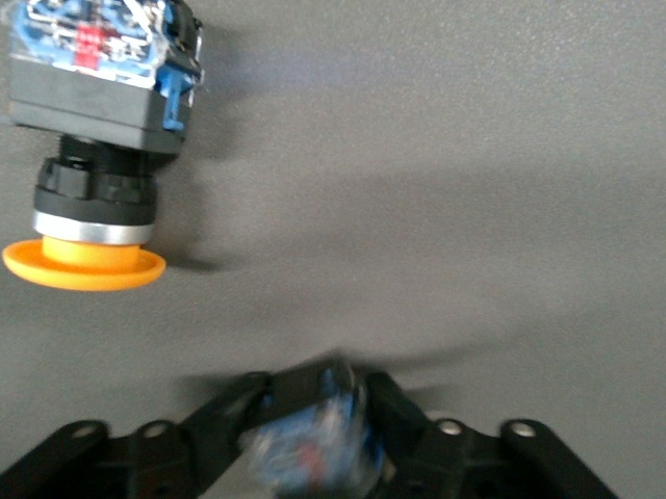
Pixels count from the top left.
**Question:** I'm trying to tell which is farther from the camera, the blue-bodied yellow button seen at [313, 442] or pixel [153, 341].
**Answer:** pixel [153, 341]

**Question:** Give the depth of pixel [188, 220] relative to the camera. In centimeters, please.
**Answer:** 13.1

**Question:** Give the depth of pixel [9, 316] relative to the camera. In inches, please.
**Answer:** 5.4

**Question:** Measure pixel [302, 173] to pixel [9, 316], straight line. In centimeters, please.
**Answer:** 11.2

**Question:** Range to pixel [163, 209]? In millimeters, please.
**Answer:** 130

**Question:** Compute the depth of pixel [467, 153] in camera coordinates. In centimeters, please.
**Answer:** 12.9

